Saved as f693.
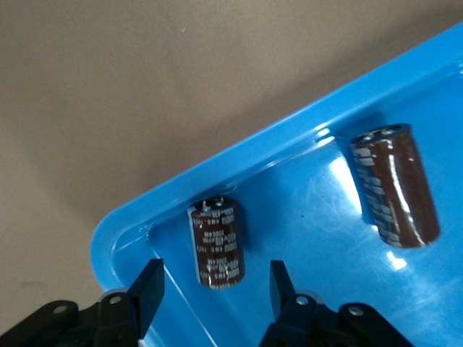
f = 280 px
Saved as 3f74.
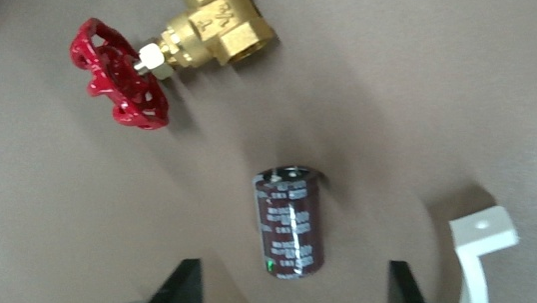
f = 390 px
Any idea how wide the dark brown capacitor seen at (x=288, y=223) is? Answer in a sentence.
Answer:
For the dark brown capacitor seen at (x=288, y=223), the width is 2.8 centimeters.
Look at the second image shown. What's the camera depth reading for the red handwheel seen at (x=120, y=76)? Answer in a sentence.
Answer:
In camera coordinates, the red handwheel seen at (x=120, y=76) has a depth of 15.6 centimeters.
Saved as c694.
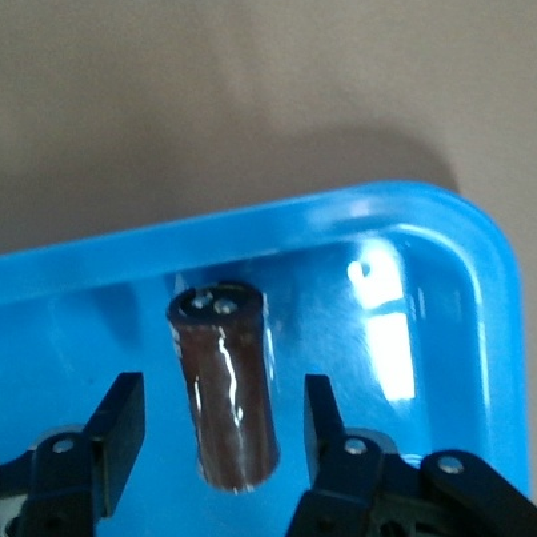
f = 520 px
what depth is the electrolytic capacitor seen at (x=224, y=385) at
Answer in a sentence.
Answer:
The electrolytic capacitor seen at (x=224, y=385) has a depth from the camera of 14.5 centimeters.
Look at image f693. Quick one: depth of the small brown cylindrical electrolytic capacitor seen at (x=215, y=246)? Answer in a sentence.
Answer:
In camera coordinates, the small brown cylindrical electrolytic capacitor seen at (x=215, y=246) has a depth of 15.2 centimeters.
